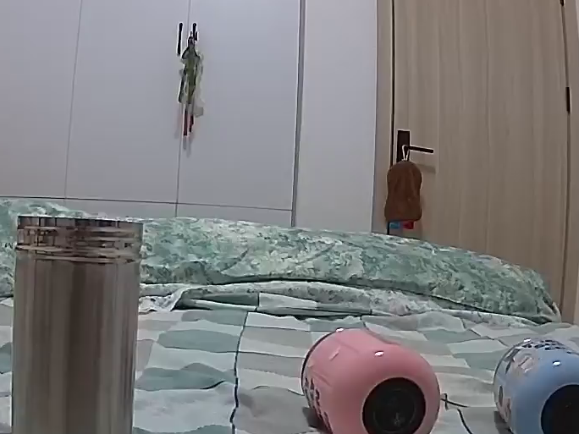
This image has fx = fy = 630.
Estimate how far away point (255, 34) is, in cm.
229.9
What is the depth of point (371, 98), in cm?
230.7
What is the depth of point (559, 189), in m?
2.305
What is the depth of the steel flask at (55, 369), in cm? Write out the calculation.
Actual size ≈ 5.9 cm
Opposite edges: (12, 368), (134, 373)
Size in pixels = √((134 − 12)² + (373 − 368)²) = 122 px
Distance = focal length × actual size / size in pixels = 630 × 5.9 / 122 = 30.5 cm
